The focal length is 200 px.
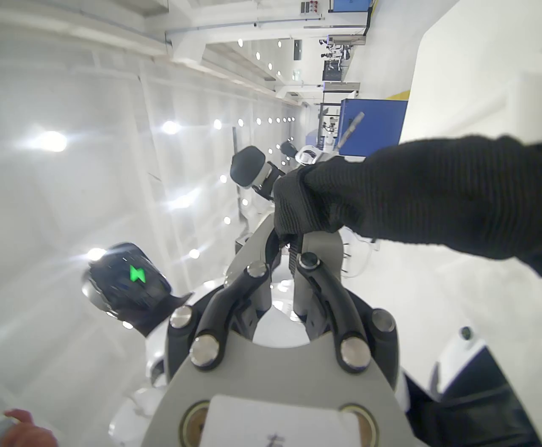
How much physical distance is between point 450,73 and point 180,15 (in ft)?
20.77

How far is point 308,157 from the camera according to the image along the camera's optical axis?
2.15 meters

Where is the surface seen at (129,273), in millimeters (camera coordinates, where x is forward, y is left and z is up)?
(493, 380, -164)

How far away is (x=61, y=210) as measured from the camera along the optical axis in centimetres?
330.1

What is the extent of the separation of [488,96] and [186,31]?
643.2cm

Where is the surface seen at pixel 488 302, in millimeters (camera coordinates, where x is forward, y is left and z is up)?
(296, -332, -148)

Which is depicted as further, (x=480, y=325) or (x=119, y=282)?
(x=119, y=282)

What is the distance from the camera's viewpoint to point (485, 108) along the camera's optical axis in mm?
330

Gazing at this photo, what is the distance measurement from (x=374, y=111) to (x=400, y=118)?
18.6cm

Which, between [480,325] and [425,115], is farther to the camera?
[425,115]

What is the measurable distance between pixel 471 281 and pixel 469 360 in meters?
0.54

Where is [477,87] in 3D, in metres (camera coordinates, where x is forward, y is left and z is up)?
(0.367, -0.387, 0.235)

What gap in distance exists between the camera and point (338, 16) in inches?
183.67

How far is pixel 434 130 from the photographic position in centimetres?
51.6

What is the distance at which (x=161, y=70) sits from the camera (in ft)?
15.57

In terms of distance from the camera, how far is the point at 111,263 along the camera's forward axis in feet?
1.60

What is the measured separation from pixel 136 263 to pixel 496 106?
824 mm

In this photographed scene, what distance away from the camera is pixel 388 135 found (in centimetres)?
145.0

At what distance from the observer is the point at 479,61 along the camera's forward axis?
0.36 meters

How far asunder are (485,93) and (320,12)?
249.82 inches
